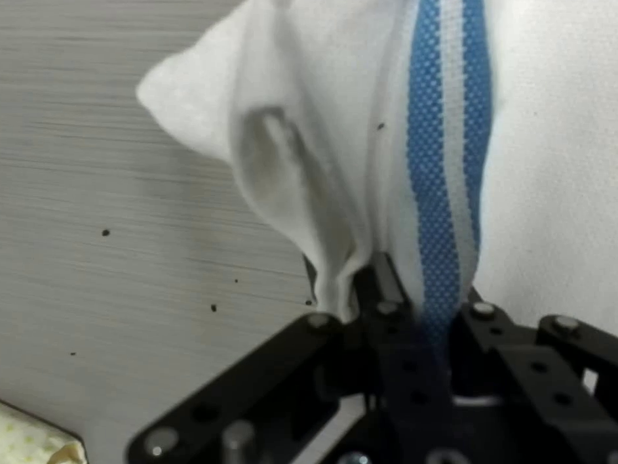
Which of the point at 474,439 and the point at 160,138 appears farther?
the point at 160,138

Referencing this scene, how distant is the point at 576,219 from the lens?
0.186 m

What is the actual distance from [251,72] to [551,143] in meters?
0.111

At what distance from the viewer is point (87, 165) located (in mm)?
245

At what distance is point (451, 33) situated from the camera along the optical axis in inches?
4.81

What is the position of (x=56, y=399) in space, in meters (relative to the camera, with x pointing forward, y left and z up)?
(0.360, 0.188, -0.125)

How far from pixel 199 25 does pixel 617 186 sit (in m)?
0.172

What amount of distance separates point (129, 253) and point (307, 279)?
0.103m

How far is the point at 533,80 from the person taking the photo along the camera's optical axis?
0.546 feet

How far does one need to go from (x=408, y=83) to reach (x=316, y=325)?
6.7 centimetres

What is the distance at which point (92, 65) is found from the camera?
21.8cm

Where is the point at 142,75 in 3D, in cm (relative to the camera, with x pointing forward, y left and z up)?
(21.1, 7.3, 6.8)

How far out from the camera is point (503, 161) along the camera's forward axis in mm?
182

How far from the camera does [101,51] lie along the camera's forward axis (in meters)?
0.212

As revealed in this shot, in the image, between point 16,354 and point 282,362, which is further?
point 16,354

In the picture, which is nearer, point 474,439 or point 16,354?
point 474,439

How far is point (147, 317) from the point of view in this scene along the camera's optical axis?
0.935 feet
